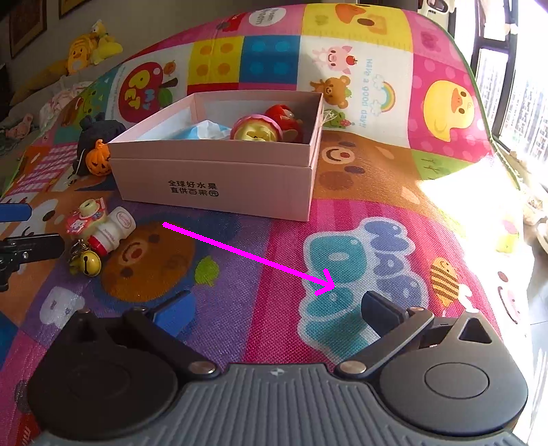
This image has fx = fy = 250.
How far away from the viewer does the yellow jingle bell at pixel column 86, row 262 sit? It's 6.2 inches away.
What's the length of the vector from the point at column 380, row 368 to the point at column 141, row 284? Roughly 6.5 inches.
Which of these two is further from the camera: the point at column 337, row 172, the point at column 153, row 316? The point at column 337, row 172 is the more distant one.
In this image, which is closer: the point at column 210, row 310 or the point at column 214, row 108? The point at column 210, row 310 is closer.
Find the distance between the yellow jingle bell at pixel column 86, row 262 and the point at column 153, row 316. My estimate is 4.8 inches.
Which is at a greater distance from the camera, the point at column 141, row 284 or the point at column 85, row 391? It's the point at column 141, row 284.
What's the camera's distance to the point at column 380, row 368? About 2.2 inches.
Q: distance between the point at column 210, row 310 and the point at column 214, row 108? Best guess: 12.1 inches.
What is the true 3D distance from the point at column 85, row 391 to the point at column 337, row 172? It comes to 10.9 inches.
